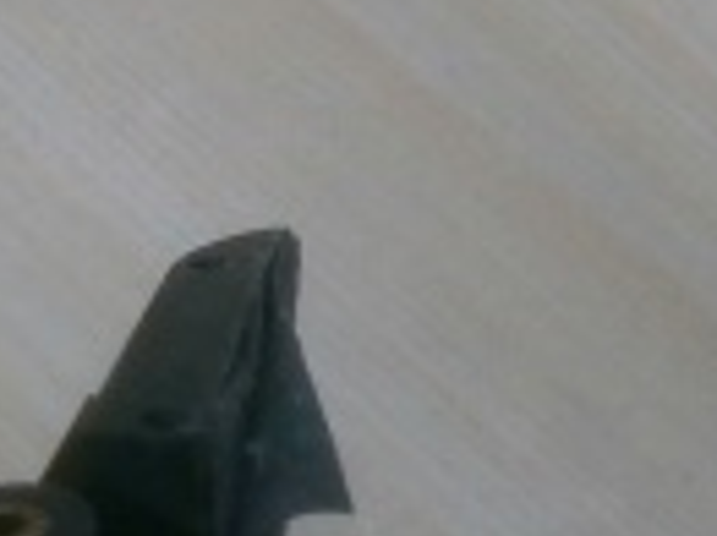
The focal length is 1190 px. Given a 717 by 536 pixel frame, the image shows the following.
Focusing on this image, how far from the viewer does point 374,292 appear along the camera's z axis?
7.25 inches

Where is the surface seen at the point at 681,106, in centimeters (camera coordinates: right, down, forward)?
(5.6, -2.8, 20.3)

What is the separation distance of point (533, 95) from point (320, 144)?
38 millimetres

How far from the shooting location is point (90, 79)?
0.634 ft

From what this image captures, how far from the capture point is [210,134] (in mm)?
192

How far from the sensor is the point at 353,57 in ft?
0.66

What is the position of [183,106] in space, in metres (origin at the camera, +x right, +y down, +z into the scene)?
(-0.028, -0.026, 0.193)

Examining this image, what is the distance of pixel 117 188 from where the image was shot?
18.6 centimetres

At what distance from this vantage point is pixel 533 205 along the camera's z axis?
0.19 meters

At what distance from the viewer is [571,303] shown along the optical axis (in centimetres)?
18.7

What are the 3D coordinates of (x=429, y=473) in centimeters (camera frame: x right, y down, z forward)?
(1.1, 3.0, 17.4)

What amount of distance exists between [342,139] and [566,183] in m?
0.04

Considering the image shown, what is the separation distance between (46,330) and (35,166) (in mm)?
27

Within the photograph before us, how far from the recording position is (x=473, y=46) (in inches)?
8.00

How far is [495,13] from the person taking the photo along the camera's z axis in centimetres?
20.6
